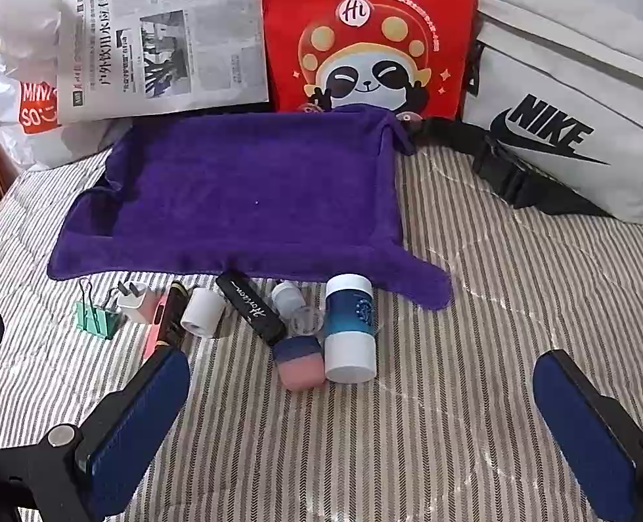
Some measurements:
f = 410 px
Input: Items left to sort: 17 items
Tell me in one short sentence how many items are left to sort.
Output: There are 17 items left to sort.
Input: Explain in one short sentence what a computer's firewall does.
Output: A firewall monitors network traffic and blocks connections that its rules do not allow.
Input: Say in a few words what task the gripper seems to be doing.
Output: Sorting or picking up small items
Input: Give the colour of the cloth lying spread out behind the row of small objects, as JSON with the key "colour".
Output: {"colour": "purple"}
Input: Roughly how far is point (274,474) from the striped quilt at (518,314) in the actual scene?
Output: About 22.7 cm
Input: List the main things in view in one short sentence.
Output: There is a cloth, a newspaper, a red bag with a cartoon face, a Nike bag, a binder clip, a plug adapter, an eraser and a few small bottles and tubes on striped bedding.
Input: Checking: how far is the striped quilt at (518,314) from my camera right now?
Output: About 30.5 cm
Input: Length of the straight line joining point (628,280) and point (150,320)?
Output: About 44.6 cm
